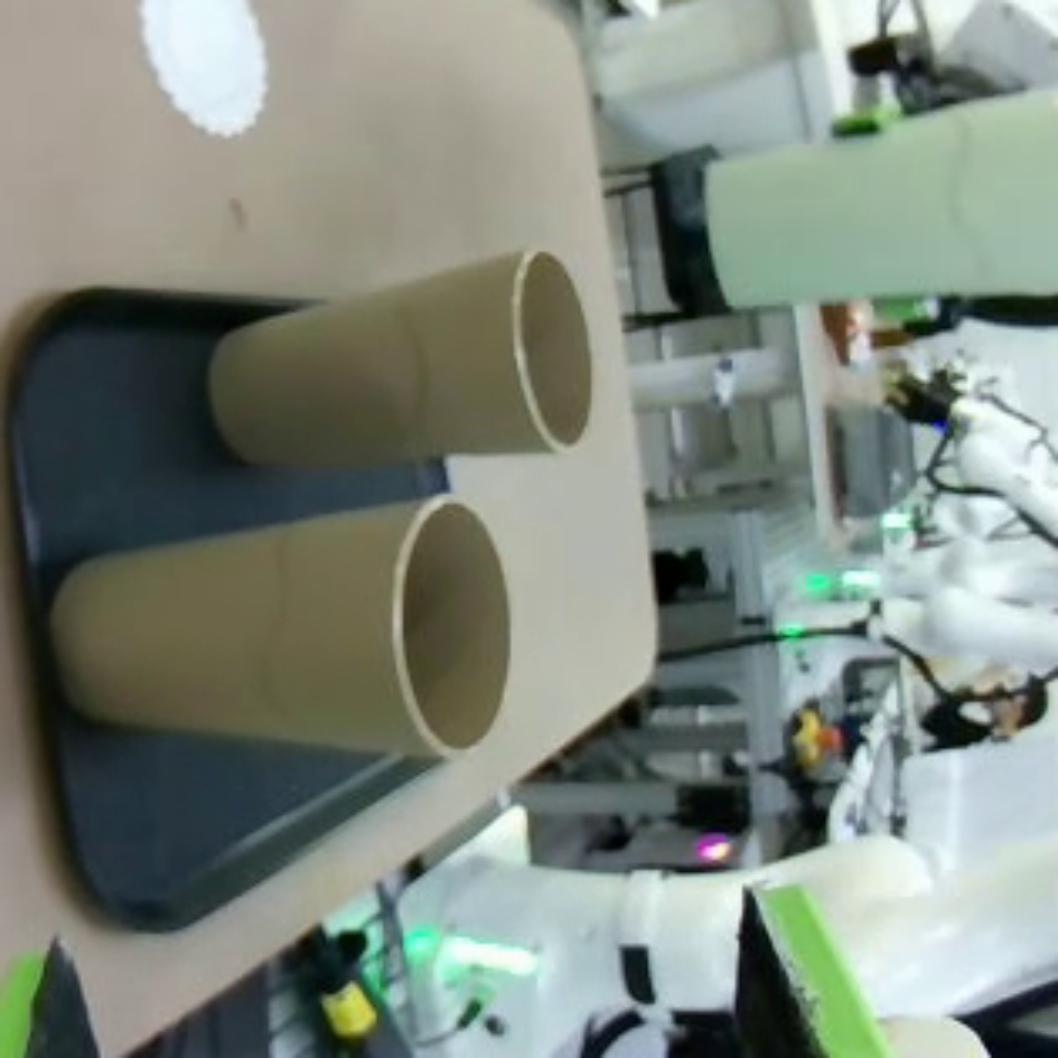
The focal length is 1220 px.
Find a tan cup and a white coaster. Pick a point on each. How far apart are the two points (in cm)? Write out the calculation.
Tan cup: at (354, 633), depth ≈ 36.4 cm
White coaster: at (203, 38), depth ≈ 57.0 cm
Gap across the image ≈ 27.3 cm
Depth gap = 57.0 - 36.4 = 20.6 cm
Distance = sqrt(gap across the image^2 + depth gap^2) = sqrt(27.3^2 + 20.6^2) = 34.2 cm
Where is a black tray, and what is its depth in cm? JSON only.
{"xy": [183, 817], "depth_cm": 50.6}
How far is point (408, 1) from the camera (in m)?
0.77
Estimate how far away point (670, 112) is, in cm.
358.9
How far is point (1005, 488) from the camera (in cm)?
199.9
